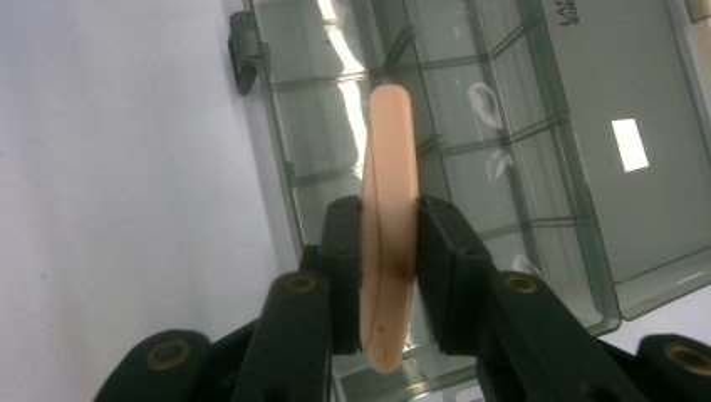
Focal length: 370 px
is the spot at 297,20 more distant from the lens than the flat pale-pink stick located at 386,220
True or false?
true
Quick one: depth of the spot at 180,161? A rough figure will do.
around 17 cm
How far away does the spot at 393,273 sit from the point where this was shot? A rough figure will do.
around 9 cm
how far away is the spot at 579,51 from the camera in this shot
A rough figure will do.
around 21 cm
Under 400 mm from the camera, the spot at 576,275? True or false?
true
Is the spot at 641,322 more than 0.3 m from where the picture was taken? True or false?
false
